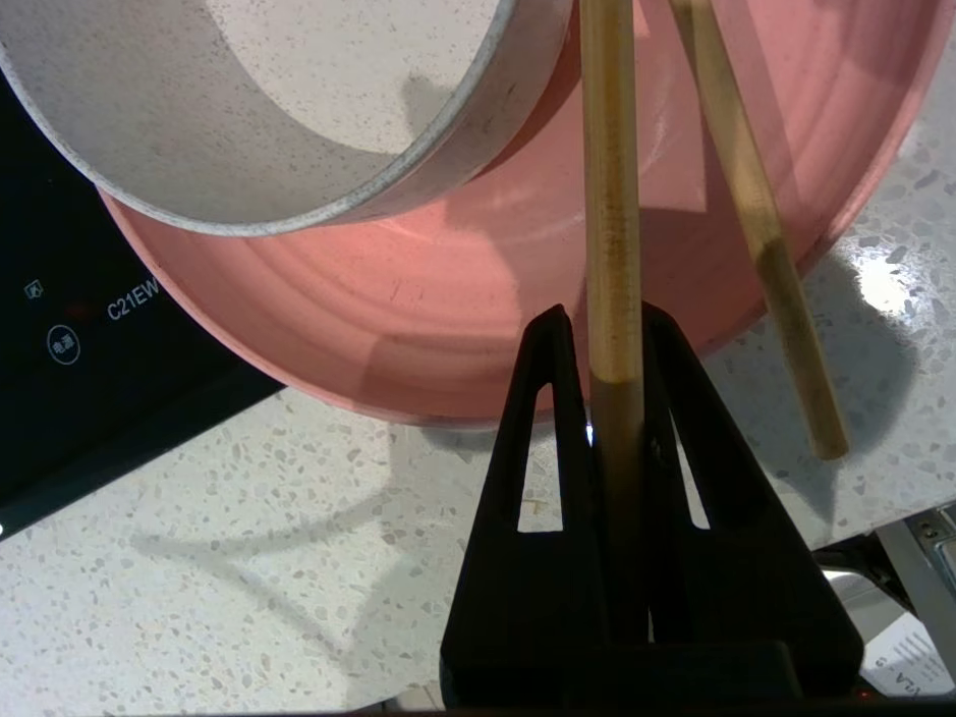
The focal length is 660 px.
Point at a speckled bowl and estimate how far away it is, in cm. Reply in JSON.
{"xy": [270, 109], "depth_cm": 16.4}
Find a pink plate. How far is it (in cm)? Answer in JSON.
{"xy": [378, 311], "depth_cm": 17.6}
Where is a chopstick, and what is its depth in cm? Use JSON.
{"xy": [699, 20], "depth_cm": 13.5}
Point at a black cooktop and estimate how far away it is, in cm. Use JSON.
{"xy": [66, 374], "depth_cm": 20.8}
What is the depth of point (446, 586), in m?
0.196
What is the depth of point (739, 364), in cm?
16.4
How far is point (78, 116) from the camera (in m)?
0.129
